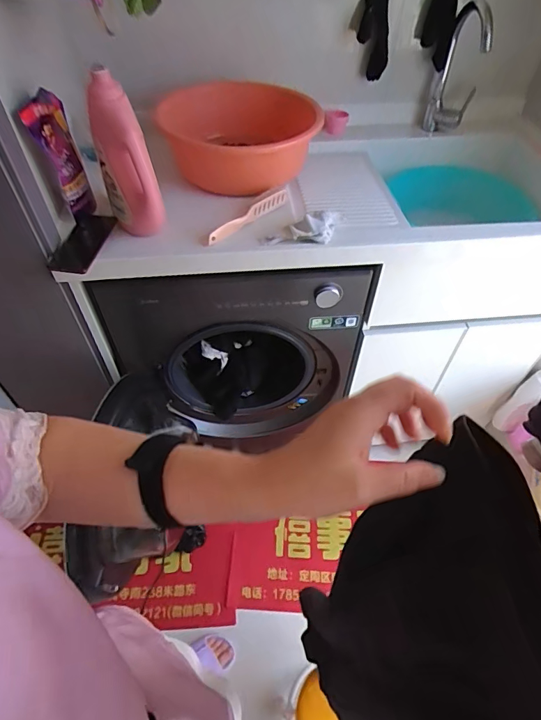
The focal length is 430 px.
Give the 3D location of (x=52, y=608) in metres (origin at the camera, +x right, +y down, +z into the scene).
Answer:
(-0.138, 0.158, 0.272)

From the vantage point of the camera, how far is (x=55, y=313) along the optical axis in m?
0.87

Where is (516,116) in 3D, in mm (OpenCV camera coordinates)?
(750, -742, 1301)

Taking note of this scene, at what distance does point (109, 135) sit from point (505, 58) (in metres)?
1.16

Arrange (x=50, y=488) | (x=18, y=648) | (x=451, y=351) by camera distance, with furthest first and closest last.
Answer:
(x=451, y=351)
(x=50, y=488)
(x=18, y=648)

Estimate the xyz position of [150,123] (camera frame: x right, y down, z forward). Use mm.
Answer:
(-267, -528, 954)

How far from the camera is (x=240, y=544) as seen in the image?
4.367 feet

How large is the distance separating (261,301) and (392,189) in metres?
0.53

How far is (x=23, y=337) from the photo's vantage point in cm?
90.6

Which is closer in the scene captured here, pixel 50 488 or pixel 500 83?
pixel 50 488

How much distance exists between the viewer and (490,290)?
1.01 metres

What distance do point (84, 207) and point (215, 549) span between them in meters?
1.03

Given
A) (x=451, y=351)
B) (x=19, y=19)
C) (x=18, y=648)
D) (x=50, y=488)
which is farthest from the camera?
(x=451, y=351)

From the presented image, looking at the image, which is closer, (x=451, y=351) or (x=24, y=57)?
(x=24, y=57)

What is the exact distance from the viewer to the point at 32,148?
700 millimetres

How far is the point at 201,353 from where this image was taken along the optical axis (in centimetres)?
123.4

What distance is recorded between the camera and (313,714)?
95.3cm

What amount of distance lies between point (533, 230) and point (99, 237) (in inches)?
34.95

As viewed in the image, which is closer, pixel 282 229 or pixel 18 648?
pixel 18 648

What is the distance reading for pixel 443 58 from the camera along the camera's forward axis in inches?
43.79

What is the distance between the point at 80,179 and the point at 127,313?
0.26 meters

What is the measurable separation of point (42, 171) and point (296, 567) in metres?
1.21

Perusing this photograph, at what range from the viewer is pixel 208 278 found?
850mm
